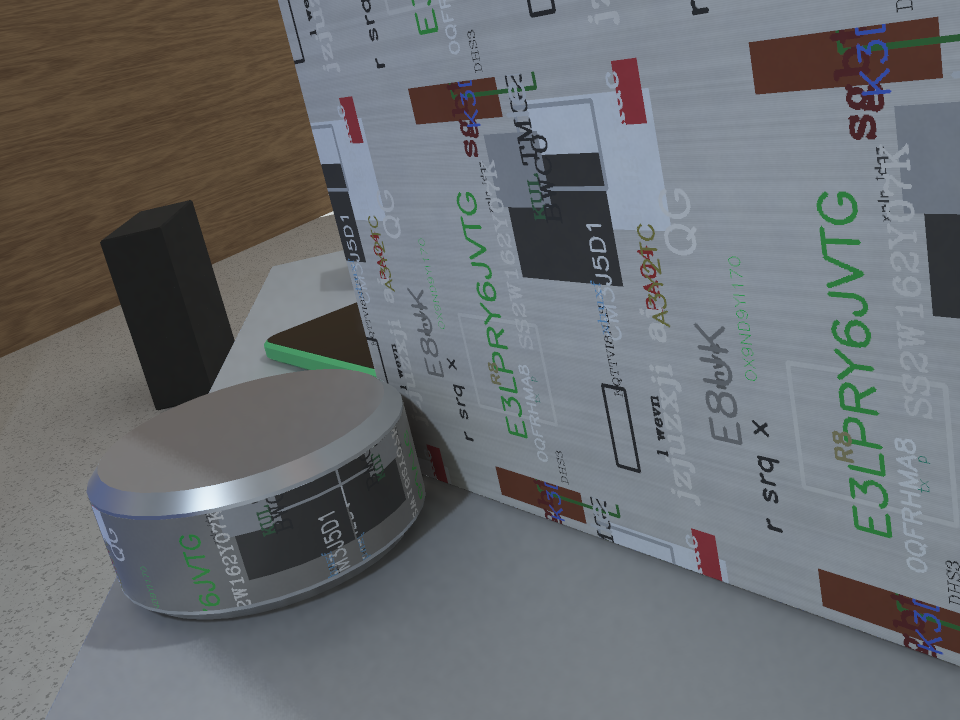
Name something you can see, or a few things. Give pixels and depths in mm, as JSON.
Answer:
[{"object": "can", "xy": [258, 493], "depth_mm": 248}]

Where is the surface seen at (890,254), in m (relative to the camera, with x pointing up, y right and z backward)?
(0.017, 0.064, -0.168)

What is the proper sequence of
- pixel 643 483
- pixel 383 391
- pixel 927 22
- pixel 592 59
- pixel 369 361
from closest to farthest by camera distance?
pixel 927 22 < pixel 592 59 < pixel 643 483 < pixel 383 391 < pixel 369 361

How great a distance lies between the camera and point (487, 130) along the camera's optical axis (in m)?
0.234

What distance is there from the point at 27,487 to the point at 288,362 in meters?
2.077

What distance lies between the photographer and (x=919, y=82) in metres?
0.155

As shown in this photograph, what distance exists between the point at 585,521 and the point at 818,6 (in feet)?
0.448

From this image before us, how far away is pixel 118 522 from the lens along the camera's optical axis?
0.257 meters

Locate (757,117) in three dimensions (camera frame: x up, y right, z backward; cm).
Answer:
(4.0, 4.6, -17.8)

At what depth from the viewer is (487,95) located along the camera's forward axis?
0.230m

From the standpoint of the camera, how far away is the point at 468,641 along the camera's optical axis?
0.229 m

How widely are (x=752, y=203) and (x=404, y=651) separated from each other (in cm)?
11.9

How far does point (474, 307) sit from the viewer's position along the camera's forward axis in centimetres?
26.3

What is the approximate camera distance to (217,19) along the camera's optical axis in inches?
173.31

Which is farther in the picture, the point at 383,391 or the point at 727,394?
the point at 383,391

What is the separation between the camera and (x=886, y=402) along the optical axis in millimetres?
179

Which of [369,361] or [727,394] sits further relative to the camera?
[369,361]

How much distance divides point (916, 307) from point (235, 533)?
156 millimetres
